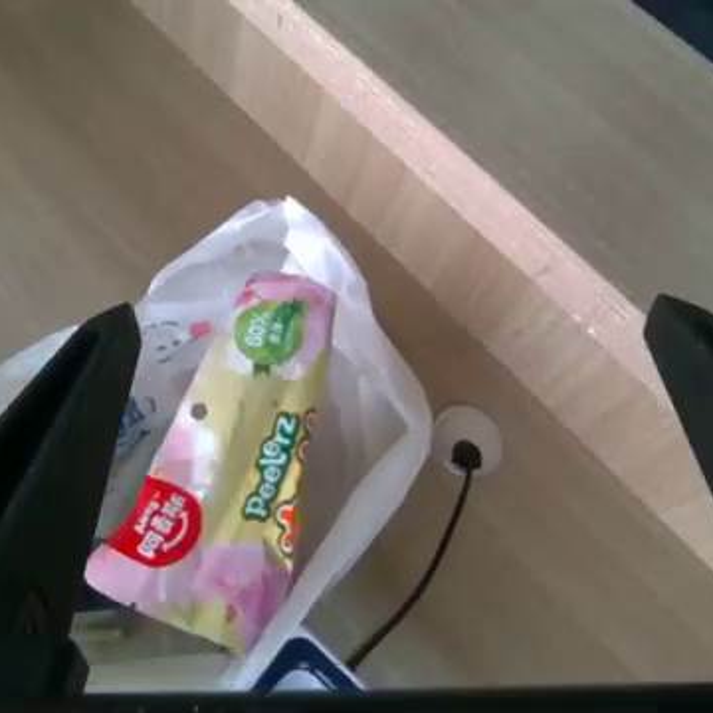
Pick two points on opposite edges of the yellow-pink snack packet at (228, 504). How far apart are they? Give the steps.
Actual size ≈ 16.4 cm
Opposite edges: (164, 622), (335, 312)
Size in pixels = √((335 - 164)² + (622 - 312)²) = 354 px
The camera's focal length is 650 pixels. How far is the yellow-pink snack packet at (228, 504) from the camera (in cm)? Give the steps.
Distance = focal length · actual size / size in pixels = 650 · 16.4 / 354 = 30.1 cm
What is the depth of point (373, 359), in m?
0.383
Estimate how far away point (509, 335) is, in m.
0.506
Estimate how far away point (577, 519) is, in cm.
47.9
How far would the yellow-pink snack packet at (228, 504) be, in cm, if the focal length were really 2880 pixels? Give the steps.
Distance = focal length · actual size / size in pixels = 2880 · 16.4 / 354 = 133.4 cm
